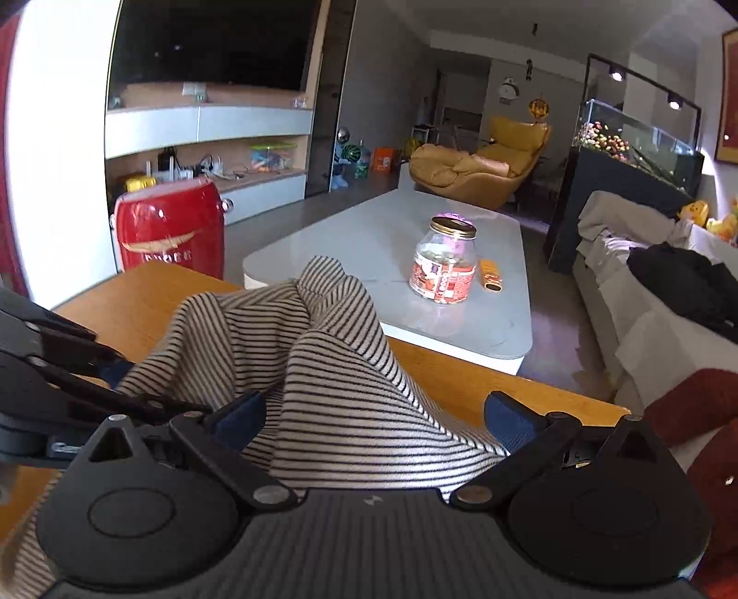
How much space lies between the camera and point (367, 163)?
154.76 inches

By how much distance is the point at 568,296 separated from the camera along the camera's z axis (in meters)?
1.830

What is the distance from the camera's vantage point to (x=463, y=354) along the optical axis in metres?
0.538

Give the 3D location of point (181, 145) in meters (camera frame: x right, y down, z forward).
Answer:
(-1.222, -1.058, 1.754)

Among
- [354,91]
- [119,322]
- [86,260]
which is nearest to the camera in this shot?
[119,322]

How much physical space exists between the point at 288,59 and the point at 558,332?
2.484 meters

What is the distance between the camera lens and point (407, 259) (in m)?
0.817

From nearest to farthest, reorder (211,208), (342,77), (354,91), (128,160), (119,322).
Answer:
1. (119,322)
2. (211,208)
3. (128,160)
4. (342,77)
5. (354,91)

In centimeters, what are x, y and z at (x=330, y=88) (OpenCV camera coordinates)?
(-36.9, -191.4, 247.8)

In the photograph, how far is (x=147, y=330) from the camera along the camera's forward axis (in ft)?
0.904

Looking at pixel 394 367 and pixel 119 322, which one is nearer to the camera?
pixel 394 367

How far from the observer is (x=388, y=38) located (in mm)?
3221

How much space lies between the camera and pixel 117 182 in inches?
52.87

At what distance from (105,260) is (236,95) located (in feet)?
4.350

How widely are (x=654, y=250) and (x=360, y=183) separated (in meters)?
3.160

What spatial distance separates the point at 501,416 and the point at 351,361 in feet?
0.239

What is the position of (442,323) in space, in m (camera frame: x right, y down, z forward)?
(0.120, 0.019, 0.590)

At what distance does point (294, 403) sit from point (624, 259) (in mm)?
1567

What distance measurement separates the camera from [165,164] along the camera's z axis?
166.9 cm

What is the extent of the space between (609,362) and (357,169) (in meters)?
3.274

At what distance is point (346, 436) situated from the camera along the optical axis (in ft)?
0.450

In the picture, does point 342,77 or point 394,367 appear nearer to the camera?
point 394,367

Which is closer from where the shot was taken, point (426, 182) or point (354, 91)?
point (426, 182)
